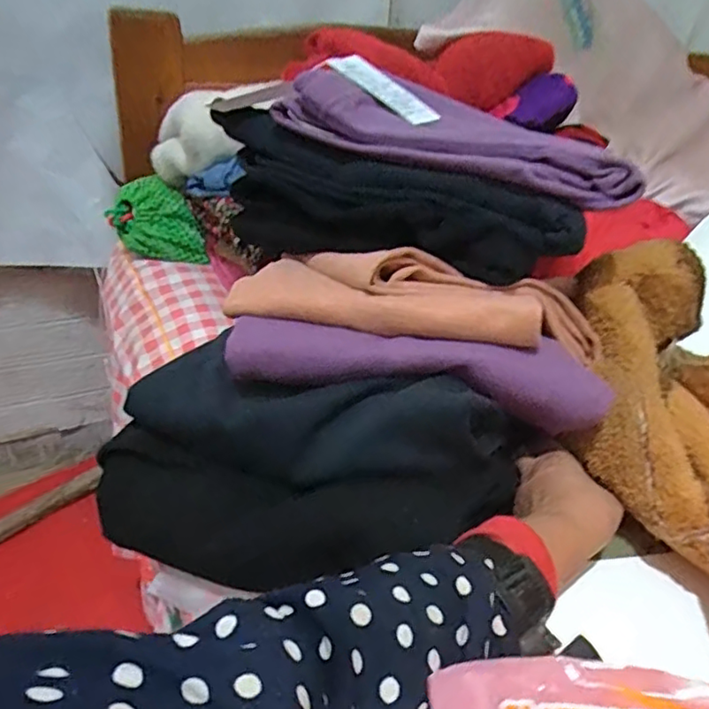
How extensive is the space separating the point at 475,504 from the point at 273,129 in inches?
13.75

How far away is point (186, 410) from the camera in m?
0.464

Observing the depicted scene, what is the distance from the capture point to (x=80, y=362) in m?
1.058

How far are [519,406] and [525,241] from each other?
0.127 metres

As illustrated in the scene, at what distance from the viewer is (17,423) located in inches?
42.27

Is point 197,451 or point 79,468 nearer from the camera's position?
point 197,451

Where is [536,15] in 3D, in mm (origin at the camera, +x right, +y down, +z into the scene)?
(272, -508, 907)

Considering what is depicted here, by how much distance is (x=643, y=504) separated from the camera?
1.385 ft

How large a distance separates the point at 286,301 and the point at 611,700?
12.30 inches

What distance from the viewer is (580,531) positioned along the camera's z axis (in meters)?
0.391

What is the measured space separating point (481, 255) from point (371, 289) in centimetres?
9.3

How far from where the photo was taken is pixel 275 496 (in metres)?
0.434

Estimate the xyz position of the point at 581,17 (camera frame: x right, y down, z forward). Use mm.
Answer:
(354, -527, 946)

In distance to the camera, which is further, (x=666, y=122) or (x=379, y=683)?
(x=666, y=122)

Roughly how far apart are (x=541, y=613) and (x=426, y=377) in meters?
0.164

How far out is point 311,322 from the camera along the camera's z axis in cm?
43.8

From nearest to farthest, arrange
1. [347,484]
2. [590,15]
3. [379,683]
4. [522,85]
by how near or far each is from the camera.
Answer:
[379,683] < [347,484] < [522,85] < [590,15]

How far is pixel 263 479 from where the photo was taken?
440 mm

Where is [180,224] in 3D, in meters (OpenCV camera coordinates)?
(-0.213, -0.159, 0.745)

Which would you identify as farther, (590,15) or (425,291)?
(590,15)

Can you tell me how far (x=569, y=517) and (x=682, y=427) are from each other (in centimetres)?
12.2

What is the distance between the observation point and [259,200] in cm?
52.6

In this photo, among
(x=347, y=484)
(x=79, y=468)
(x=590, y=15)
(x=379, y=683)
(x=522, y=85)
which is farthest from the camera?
(x=79, y=468)
